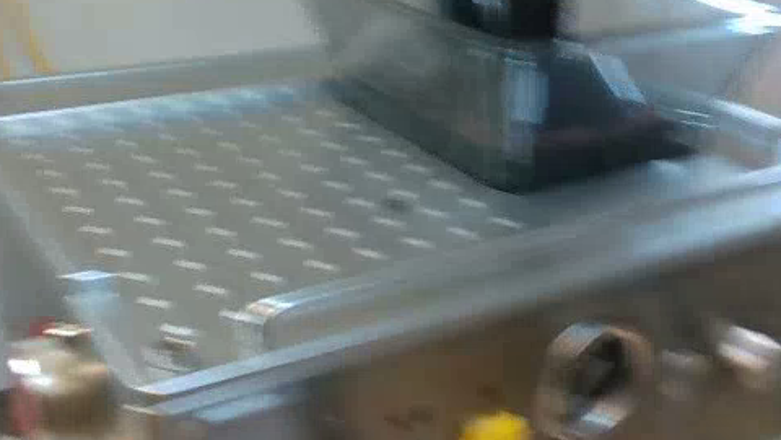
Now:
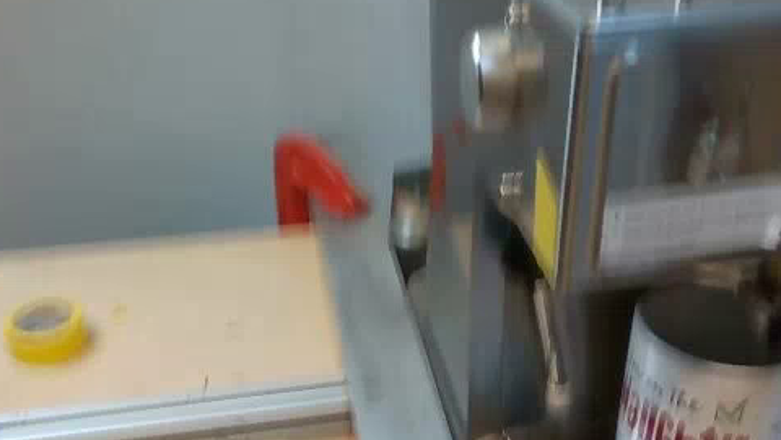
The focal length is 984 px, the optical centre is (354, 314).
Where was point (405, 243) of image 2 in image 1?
out of view
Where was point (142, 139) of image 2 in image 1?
out of view
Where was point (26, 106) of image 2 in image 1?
out of view
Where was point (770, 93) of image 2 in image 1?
[379, 421]
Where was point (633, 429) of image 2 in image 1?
out of view
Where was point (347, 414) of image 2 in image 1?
out of view
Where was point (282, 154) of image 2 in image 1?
out of view
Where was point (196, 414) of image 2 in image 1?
out of view
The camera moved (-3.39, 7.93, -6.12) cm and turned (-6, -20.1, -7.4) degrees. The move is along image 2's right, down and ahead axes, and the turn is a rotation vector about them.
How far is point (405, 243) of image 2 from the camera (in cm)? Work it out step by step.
Match in image 1: out of view, so can't triangulate
Estimated depth ≈ 68.1 cm
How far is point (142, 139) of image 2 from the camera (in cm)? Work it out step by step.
Match in image 1: out of view, so can't triangulate
Estimated depth ≈ 91.3 cm
